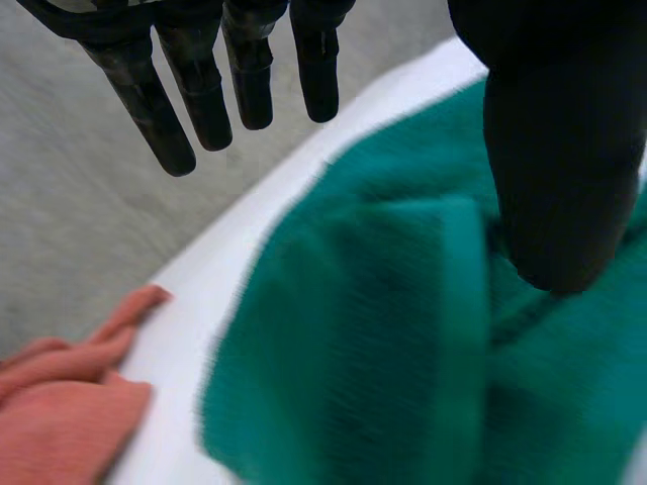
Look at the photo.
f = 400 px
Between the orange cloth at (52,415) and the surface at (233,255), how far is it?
Measured in 3D, the distance from the surface at (233,255) to the orange cloth at (52,415) is 10.3 inches.
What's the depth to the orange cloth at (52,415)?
The z-distance from the camera to the orange cloth at (52,415) is 11.0 inches.
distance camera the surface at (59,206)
From the lens, the surface at (59,206) is about 23.3 inches away.
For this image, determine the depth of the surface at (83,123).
Along the camera's viewing axis, the surface at (83,123) is 23.9 inches out.
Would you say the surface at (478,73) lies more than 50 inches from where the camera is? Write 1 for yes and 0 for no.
0
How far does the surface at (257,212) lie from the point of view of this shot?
The distance between the lens and the surface at (257,212) is 23.6 inches.
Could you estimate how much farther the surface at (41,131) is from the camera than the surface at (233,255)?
Relative to the camera, the surface at (41,131) is deeper than the surface at (233,255) by 3.0 inches.
